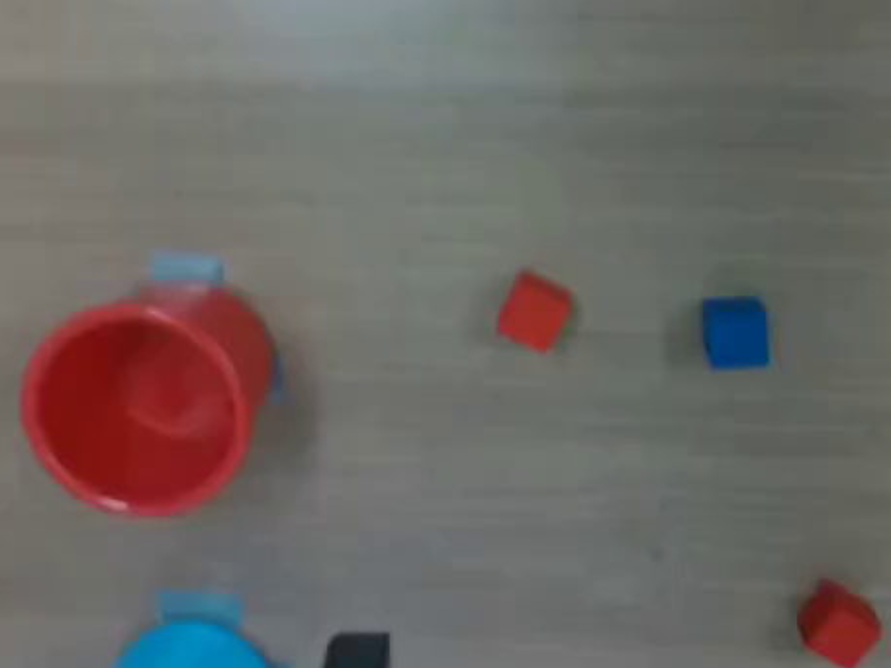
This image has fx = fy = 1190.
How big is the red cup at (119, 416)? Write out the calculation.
Real size ≈ 10.7 cm
Edge pixels: (34, 450), (273, 357)
Size in pixels = √((273 - 34)² + (450 - 357)²) = 256 px
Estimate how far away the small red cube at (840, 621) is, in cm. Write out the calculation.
Real size ≈ 3.2 cm
Edge pixels: (820, 653), (858, 596)
Size in pixels = √((858 - 820)² + (653 - 596)²) = 69 px
Depth = focal length · real size / size in pixels = 1190 · 3.2 / 69 = 55.2 cm
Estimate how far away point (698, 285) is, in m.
0.540
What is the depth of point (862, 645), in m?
0.552
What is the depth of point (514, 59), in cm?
52.1
